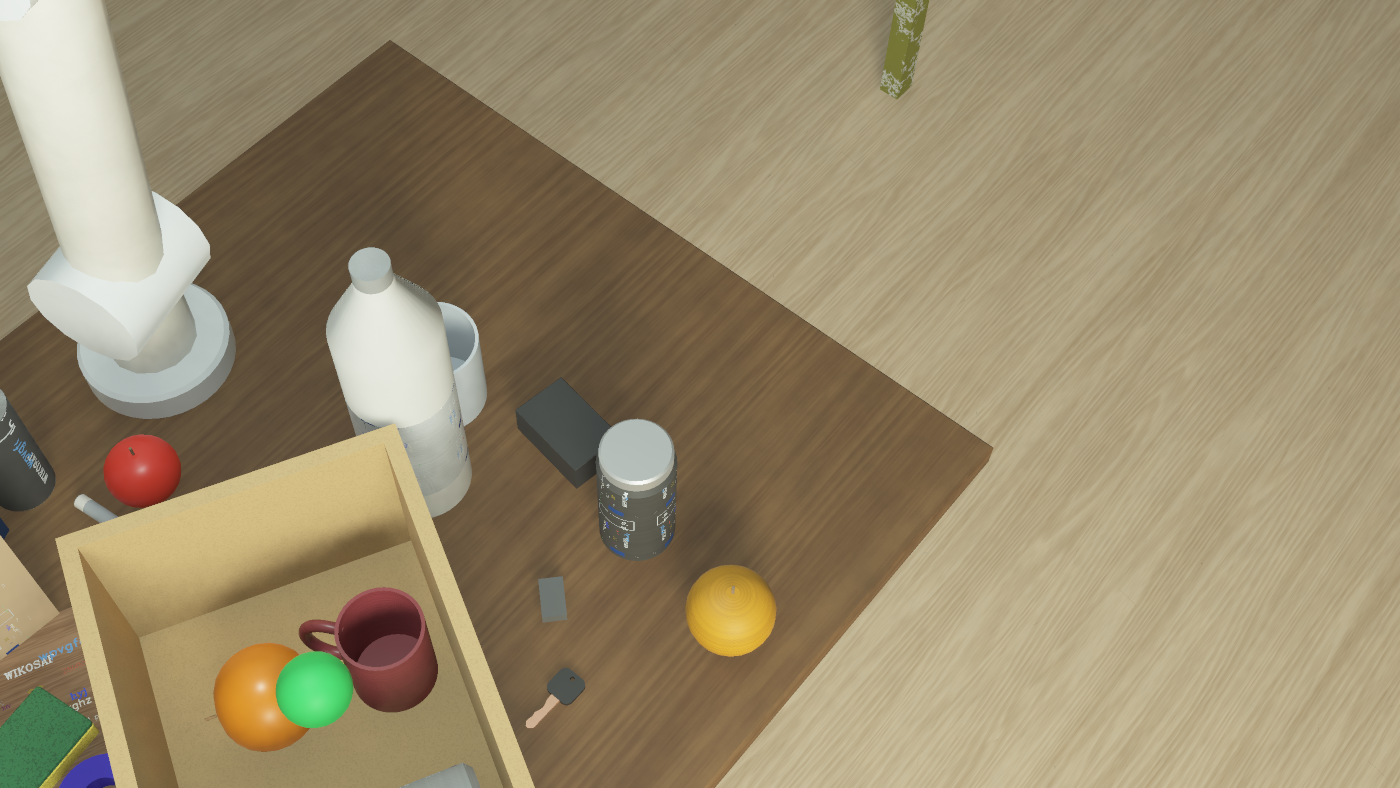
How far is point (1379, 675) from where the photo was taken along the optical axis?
212.1 centimetres

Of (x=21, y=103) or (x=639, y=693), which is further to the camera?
(x=639, y=693)

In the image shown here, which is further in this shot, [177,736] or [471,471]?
[471,471]

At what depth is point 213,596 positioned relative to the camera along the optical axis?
130.4cm

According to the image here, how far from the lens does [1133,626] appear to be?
214.8cm

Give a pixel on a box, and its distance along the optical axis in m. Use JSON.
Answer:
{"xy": [563, 430], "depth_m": 1.390}

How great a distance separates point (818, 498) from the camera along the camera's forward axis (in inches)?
55.13

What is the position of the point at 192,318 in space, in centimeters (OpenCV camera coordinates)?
(-45.5, -6.8, 142.6)

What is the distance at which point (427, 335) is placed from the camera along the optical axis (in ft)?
3.892

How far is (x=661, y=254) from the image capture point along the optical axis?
1.536m

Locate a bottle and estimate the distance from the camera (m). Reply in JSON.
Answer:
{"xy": [401, 374], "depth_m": 1.185}

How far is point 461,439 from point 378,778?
0.281 m

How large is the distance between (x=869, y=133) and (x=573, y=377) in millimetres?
1270

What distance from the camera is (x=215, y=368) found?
141.7cm

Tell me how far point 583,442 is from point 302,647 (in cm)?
29.0

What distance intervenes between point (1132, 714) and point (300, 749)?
1.212 meters

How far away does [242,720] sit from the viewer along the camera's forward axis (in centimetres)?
120.3

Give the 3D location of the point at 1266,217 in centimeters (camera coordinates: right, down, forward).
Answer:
(90.0, -28.0, 252.7)

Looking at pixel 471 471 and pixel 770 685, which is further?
pixel 471 471
